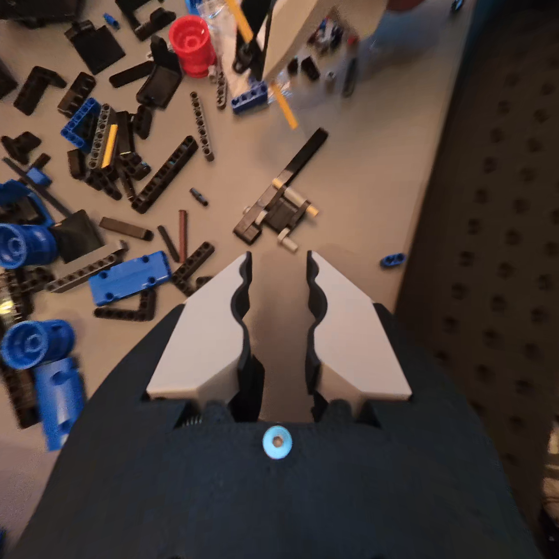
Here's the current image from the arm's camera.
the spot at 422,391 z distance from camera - 62 mm
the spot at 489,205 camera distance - 151 mm
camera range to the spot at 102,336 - 172 mm
